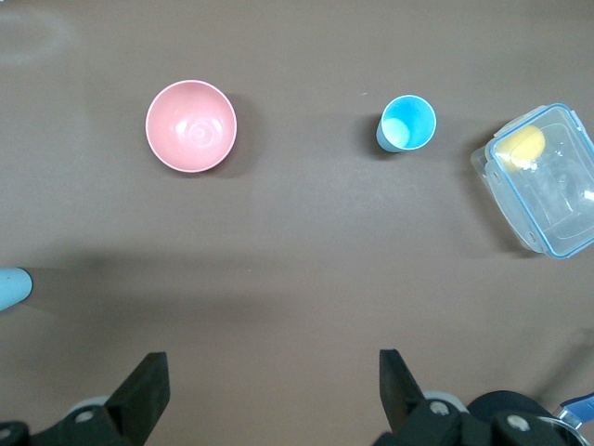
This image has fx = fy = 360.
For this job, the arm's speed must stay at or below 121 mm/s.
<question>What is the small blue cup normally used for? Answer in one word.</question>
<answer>Drinking</answer>
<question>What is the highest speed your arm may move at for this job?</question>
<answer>Your arm may move at up to 121 mm/s.</answer>
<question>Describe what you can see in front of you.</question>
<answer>A pink bowl, a small blue cup and a clear lidded container with a yellow object inside are spread out on a plain grey-brown surface. Part of a light-blue object shows at the left edge. Dark gripper parts are visible along the bottom of the view.</answer>
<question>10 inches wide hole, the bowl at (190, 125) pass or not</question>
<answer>Yes</answer>
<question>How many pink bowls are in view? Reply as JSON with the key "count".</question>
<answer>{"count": 1}</answer>
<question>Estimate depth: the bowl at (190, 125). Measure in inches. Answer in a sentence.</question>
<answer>I'd estimate 22.3 inches.</answer>
